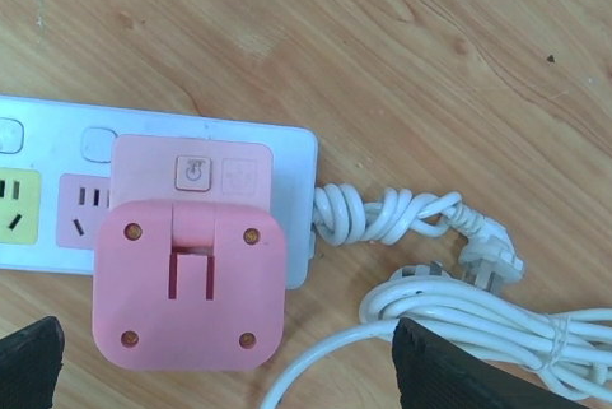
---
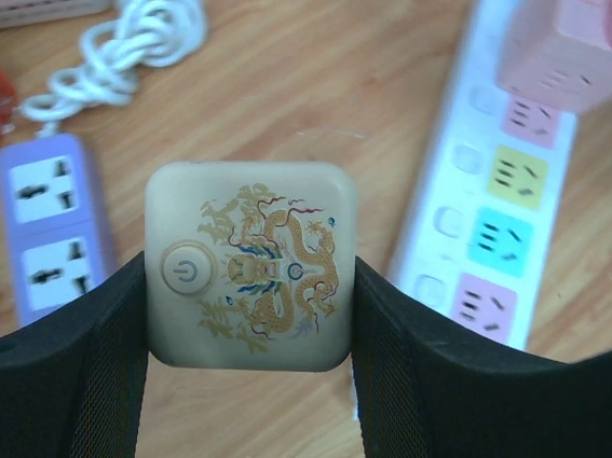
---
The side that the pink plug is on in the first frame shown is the left.
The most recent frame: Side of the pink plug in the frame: right.
